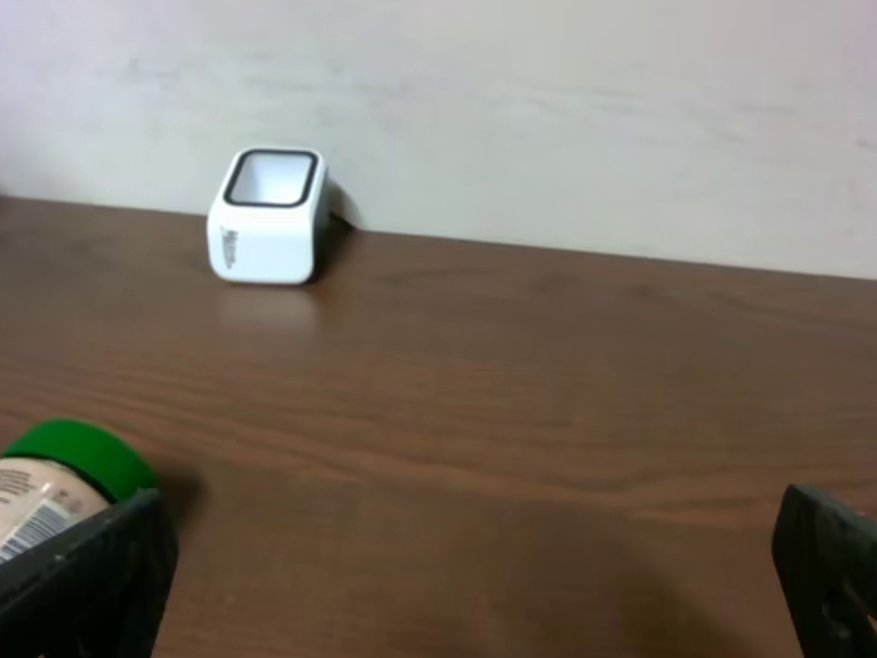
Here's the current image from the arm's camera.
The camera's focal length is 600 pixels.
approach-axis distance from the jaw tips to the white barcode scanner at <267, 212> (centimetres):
40.5
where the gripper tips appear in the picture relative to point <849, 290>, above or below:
below
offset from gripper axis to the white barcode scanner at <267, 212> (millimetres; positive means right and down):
-166, 45
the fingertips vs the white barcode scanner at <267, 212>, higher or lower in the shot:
lower
